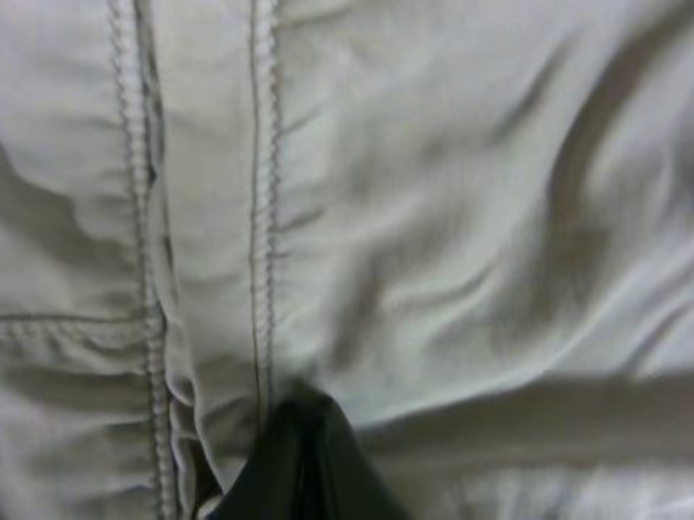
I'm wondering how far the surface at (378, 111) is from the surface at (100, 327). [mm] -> A straight line from the surface at (100, 327) to the surface at (378, 111) would be 73 mm long.
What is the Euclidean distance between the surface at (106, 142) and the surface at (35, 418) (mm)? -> The real-world distance between the surface at (106, 142) and the surface at (35, 418) is approximately 62 mm.
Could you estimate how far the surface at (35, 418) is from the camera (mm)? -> The camera's distance to the surface at (35, 418) comes out to 97 mm.
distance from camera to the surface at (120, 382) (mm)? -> Along the camera's viewing axis, the surface at (120, 382) is 99 mm out.
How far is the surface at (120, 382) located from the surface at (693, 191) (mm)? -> Between the surface at (120, 382) and the surface at (693, 191), the distance is 131 mm.
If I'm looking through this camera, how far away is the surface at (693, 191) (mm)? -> The depth of the surface at (693, 191) is 106 mm.
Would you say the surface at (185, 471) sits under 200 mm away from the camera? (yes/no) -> Yes.
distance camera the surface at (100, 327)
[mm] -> The distance from the camera to the surface at (100, 327) is 96 mm.
